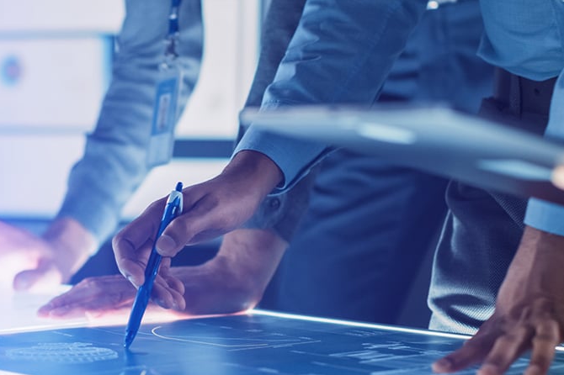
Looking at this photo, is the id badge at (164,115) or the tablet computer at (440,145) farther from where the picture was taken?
The id badge, I'd say.

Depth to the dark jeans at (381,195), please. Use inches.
It's roughly 68.1in from the lens.

